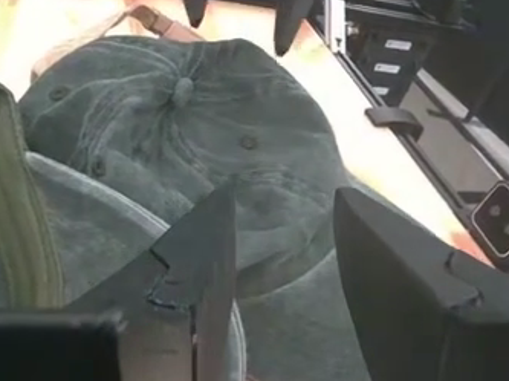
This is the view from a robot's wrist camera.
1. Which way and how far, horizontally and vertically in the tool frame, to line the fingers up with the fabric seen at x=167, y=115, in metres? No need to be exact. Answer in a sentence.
In gripper coordinates, pointing the fingers straight at the fabric seen at x=167, y=115 calls for a shift of 0.05 metres to the left and 0.03 metres down.
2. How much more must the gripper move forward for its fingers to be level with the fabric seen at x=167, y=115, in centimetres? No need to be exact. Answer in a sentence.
In the pointing direction, the distance still to close between the jaws and the fabric seen at x=167, y=115 is 15 centimetres.
